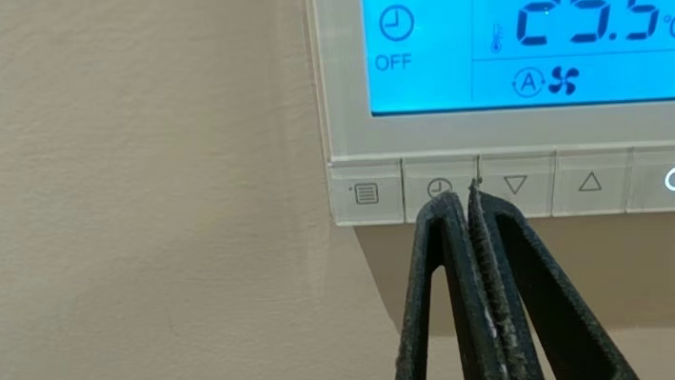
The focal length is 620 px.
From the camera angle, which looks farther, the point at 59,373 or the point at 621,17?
the point at 59,373

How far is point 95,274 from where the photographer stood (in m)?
0.162

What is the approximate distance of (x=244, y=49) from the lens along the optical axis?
135 mm

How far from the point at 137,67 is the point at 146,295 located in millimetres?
60

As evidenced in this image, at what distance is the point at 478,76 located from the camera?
0.117 meters

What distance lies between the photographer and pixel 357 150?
12.4 cm

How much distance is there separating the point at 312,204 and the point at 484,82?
0.052 metres

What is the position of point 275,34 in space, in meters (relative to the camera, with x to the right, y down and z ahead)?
(-0.012, -0.032, 0.133)

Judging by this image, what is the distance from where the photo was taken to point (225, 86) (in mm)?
139

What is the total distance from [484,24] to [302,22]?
0.039m

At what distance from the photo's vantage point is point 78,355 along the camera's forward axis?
0.571ft

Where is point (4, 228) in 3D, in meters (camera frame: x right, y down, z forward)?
(-0.082, 0.010, 0.158)

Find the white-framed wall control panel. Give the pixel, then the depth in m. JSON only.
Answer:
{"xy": [533, 136], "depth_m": 0.120}

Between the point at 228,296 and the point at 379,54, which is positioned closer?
the point at 379,54

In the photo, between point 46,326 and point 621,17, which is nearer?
point 621,17

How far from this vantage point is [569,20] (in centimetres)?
11.1

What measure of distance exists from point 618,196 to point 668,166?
11mm

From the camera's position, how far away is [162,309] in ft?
0.541
